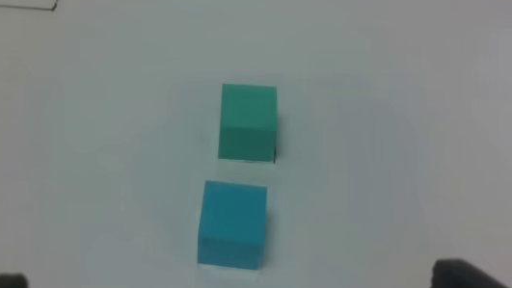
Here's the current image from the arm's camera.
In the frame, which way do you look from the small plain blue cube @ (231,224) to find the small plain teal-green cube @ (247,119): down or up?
up
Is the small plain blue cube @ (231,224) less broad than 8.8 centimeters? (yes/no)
yes
